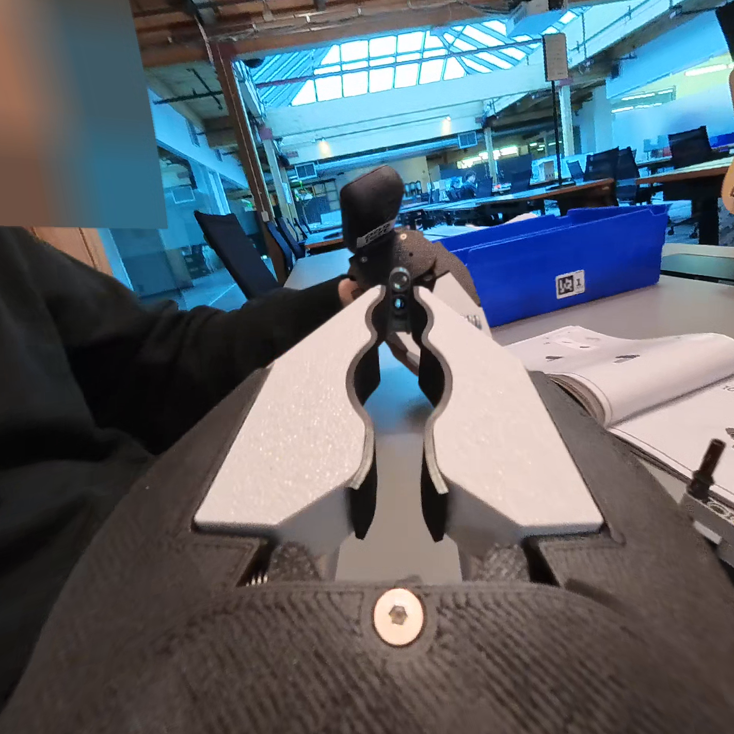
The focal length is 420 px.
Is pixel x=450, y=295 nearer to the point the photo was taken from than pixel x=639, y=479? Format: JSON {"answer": false}
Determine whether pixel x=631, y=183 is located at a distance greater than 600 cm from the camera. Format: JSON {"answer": false}
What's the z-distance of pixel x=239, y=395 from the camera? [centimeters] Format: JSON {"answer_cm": 9.1}
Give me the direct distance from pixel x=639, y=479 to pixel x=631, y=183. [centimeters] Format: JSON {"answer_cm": 506.5}
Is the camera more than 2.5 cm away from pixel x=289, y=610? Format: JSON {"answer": true}
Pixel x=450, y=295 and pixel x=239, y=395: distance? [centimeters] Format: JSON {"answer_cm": 26.3}
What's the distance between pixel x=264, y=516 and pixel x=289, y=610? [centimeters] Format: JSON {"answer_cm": 1.7}
